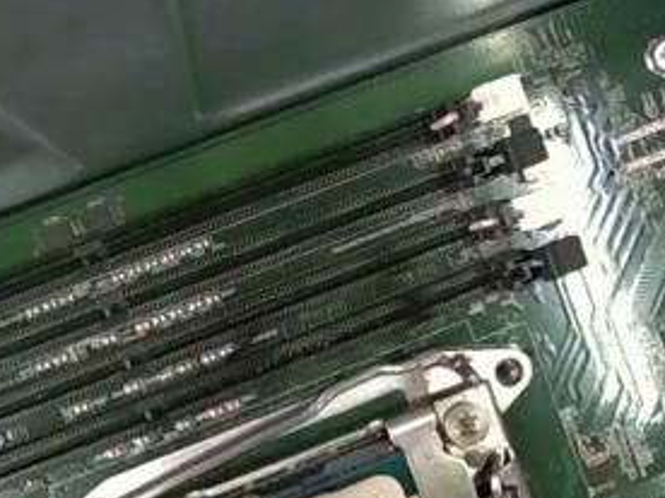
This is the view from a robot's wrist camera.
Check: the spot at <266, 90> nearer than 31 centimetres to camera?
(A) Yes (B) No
A
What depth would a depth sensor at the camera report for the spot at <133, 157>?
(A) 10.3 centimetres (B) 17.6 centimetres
B
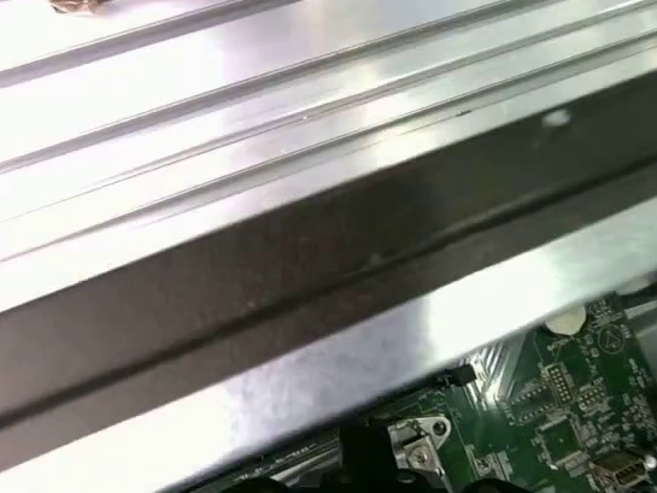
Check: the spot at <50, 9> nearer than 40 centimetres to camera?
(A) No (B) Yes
B
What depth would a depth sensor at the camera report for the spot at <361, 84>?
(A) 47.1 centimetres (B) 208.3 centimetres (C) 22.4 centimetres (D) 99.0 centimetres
C
